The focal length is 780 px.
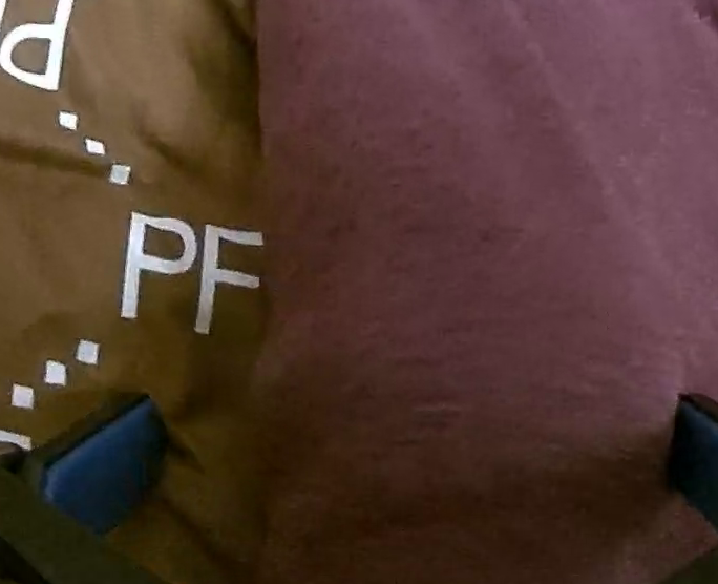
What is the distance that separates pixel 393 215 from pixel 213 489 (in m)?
0.064

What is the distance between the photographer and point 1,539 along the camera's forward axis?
0.078m

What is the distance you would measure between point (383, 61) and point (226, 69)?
0.165 feet

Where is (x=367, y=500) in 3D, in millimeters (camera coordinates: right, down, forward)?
(1, 36, 132)

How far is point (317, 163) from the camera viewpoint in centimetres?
15.1

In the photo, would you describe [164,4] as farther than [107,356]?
Yes

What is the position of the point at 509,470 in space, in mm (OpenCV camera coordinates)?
(25, 31, 130)

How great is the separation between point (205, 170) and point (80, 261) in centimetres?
3.7

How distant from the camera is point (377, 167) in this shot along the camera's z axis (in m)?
0.147

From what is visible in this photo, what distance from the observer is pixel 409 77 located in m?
0.152

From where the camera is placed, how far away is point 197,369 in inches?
6.30

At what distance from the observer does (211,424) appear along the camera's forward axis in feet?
0.513

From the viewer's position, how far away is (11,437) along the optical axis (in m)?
0.139

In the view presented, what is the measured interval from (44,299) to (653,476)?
12.3cm

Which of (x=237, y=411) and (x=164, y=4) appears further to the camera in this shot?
(x=164, y=4)

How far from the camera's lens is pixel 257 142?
183mm

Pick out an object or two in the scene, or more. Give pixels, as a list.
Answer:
- small maroon garment (491, 75)
